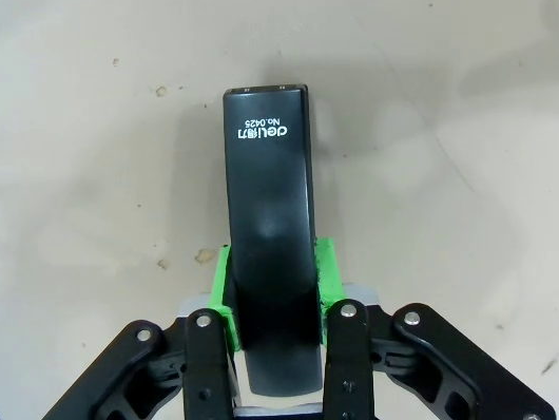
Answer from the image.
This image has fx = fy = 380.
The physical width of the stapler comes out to 0.03 m.
